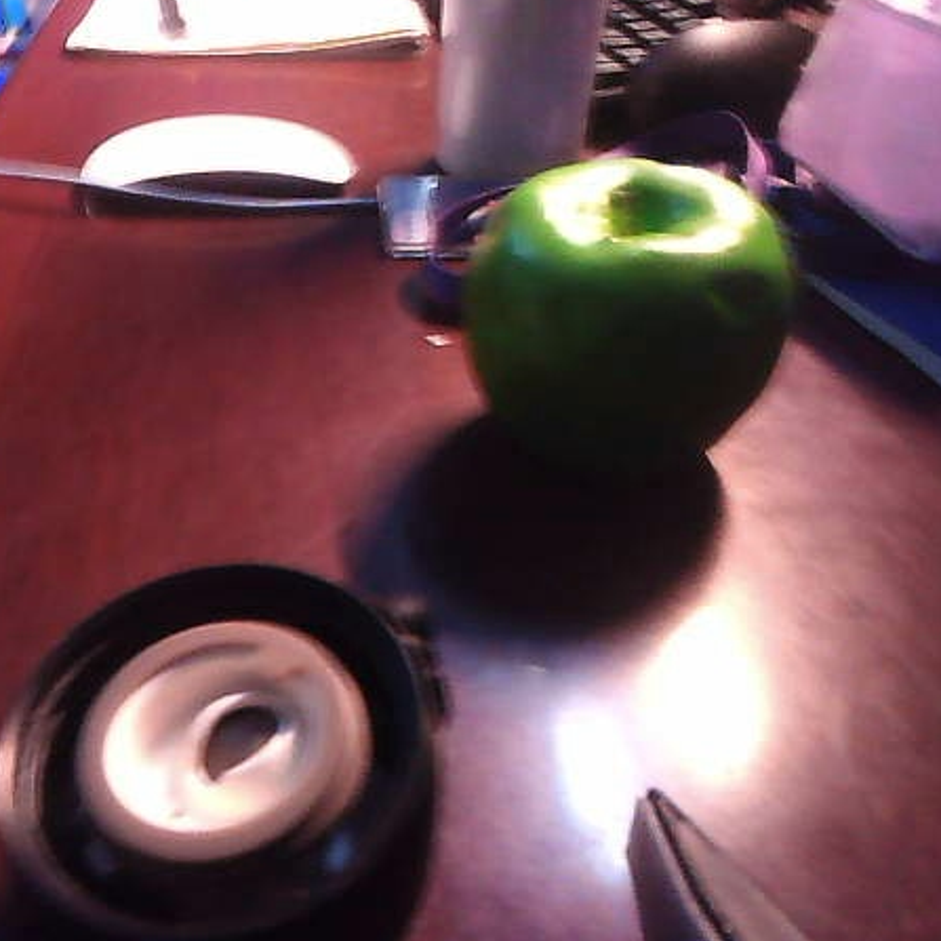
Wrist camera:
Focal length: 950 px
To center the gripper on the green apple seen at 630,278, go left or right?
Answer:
right
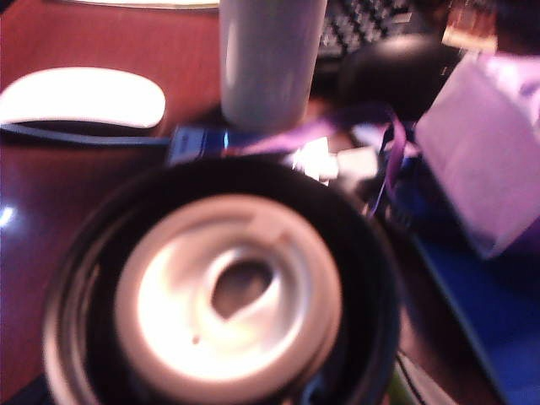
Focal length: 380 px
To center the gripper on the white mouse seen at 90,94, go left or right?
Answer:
left
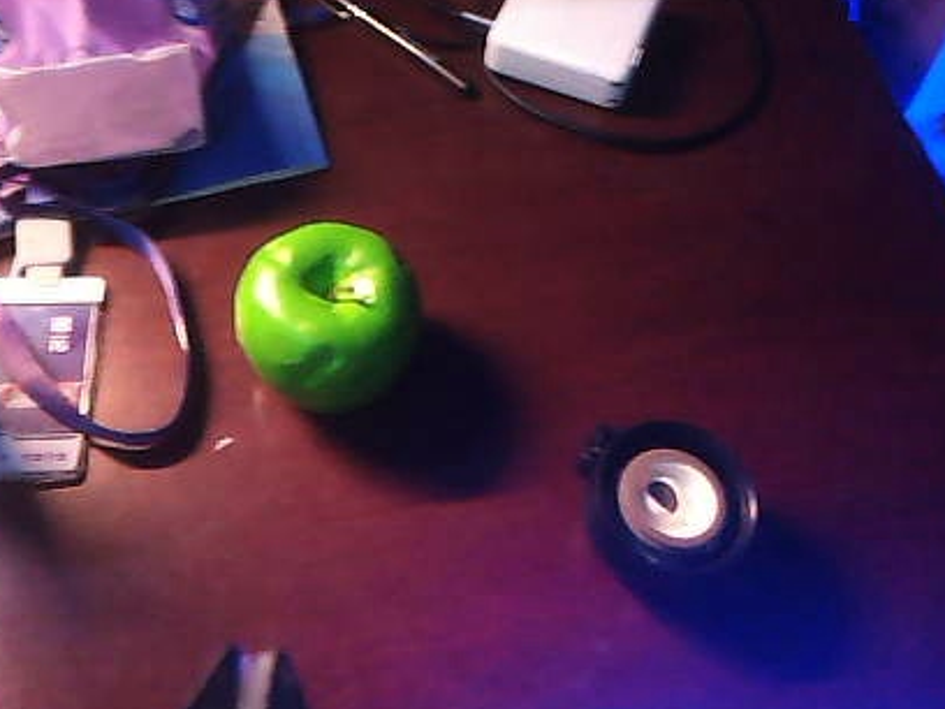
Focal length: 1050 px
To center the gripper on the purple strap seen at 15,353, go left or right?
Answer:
left
